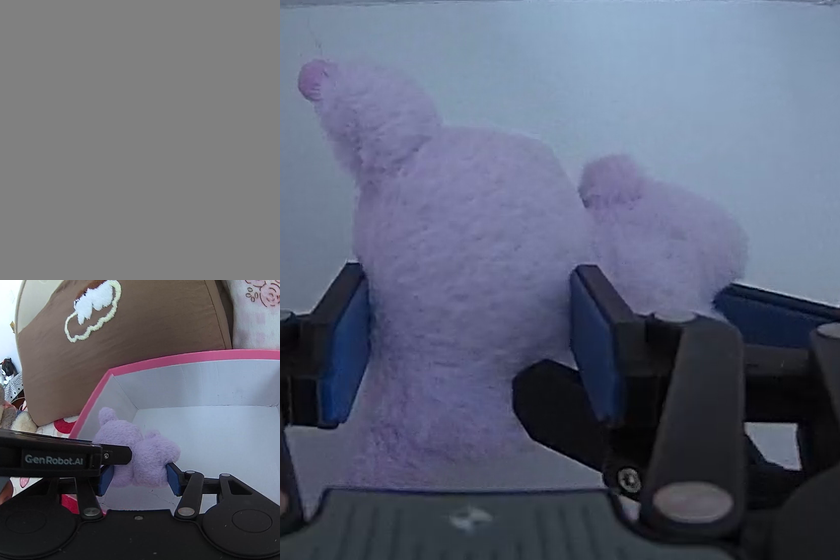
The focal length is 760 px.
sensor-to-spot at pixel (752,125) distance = 0.299 m
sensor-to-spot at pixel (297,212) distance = 0.247 m
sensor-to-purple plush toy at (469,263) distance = 0.137 m
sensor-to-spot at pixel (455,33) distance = 0.279 m
